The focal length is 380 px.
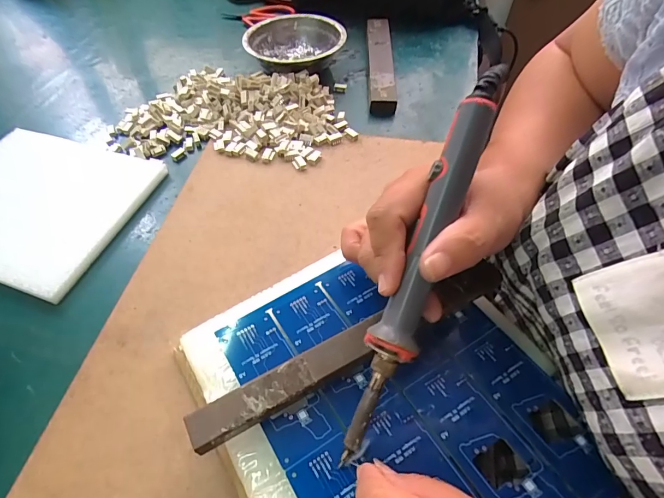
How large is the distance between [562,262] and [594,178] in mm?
44

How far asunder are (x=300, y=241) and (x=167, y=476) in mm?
196

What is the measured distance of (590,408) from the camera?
7.89 inches

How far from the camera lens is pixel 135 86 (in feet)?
1.556

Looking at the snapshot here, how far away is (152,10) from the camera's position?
56.9 centimetres

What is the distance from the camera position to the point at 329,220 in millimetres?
349

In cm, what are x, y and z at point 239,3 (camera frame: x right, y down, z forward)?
(-14.3, -37.4, 56.8)

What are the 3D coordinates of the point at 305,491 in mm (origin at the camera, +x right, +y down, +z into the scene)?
(-15, 129, 202)

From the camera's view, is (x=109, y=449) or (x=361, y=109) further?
(x=361, y=109)

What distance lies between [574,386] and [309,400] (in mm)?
140

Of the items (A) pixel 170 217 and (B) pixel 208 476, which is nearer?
(B) pixel 208 476

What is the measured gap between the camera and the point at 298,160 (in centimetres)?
39.0

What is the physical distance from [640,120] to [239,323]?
0.242m

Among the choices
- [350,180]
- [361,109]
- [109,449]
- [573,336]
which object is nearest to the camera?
[573,336]

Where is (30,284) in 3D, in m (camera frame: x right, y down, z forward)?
(-0.243, 0.028, 0.283)

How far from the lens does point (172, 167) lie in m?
0.386

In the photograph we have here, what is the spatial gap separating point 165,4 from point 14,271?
19.61 inches

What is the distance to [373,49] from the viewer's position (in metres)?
0.501

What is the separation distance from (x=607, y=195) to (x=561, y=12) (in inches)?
29.41

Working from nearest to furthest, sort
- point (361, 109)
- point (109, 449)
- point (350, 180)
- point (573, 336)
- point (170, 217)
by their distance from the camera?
point (573, 336)
point (109, 449)
point (170, 217)
point (350, 180)
point (361, 109)

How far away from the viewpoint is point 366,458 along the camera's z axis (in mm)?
214

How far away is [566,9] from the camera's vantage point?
2.441ft

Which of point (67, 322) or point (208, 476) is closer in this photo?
point (208, 476)
